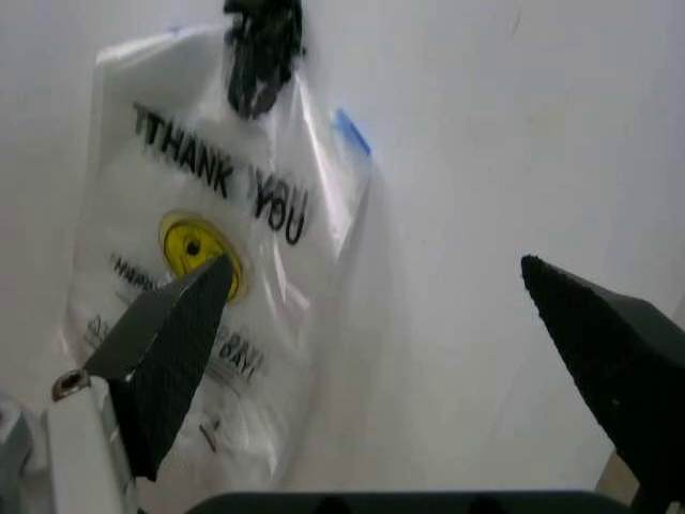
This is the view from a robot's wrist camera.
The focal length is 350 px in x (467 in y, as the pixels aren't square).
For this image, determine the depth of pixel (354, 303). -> Approximately 43 centimetres
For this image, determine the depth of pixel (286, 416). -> Approximately 37 centimetres
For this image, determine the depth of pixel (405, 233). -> Approximately 41 centimetres
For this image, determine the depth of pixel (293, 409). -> Approximately 37 centimetres
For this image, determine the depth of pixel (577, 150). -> Approximately 37 centimetres
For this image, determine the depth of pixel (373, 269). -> Approximately 42 centimetres
